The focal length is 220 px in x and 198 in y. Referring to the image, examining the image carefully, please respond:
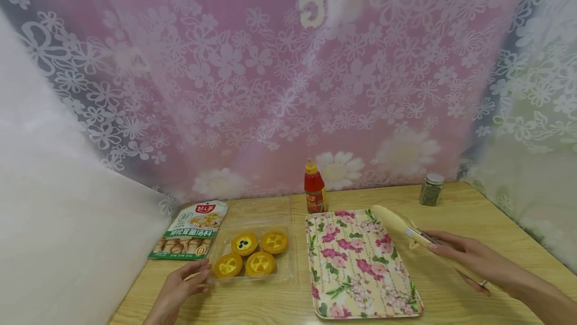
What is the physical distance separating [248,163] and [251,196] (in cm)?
17.7

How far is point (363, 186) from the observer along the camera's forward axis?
2.464 feet

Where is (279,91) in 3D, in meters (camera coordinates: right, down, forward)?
(-0.007, -0.195, 0.538)

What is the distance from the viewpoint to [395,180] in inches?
28.56

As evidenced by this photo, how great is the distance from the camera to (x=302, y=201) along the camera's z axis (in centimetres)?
74.4

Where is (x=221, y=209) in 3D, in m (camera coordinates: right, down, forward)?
(-0.213, 0.180, 0.749)

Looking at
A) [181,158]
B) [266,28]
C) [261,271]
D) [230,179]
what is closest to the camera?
[266,28]

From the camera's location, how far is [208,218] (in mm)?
731

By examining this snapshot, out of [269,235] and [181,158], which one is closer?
[269,235]

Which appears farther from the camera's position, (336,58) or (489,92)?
(489,92)

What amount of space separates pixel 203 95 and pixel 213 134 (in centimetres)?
11.8

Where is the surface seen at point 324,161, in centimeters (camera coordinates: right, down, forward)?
(13.0, -0.2, 68.0)

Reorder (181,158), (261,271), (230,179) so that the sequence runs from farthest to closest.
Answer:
(230,179) > (181,158) > (261,271)

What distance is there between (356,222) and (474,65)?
50.7 cm

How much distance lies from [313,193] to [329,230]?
0.402ft

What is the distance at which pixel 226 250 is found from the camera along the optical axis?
0.613 m

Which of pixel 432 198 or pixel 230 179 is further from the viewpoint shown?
pixel 230 179

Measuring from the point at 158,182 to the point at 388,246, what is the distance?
0.707 m

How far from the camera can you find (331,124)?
590 mm

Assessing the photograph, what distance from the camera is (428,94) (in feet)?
1.797

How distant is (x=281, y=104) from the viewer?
551mm

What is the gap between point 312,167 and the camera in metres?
0.586

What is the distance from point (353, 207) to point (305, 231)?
183 millimetres
